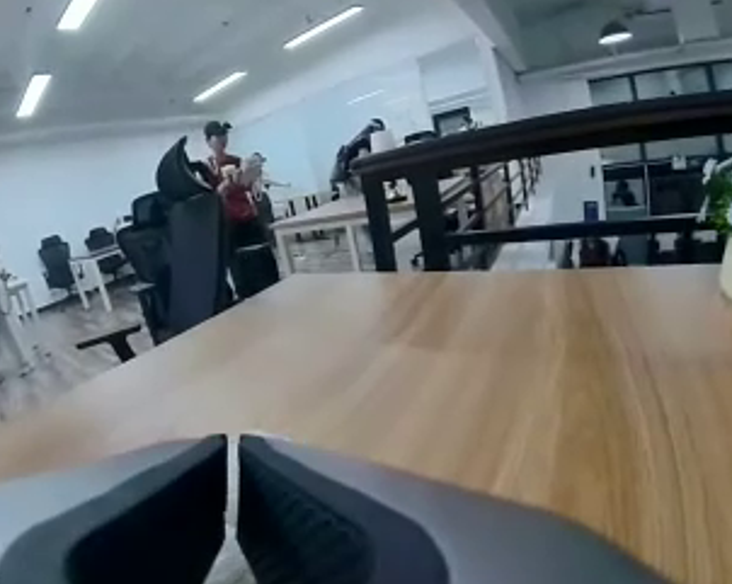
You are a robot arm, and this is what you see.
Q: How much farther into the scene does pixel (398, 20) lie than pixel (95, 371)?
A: 2.31 metres
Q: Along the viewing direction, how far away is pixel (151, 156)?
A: 5.08 metres
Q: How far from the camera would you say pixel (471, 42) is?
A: 4.55 metres
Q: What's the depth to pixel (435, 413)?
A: 0.38 metres
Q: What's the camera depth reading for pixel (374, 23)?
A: 4.63 metres
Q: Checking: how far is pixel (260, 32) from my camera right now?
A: 4.84 metres
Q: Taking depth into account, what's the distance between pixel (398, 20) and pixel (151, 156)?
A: 4.40 metres
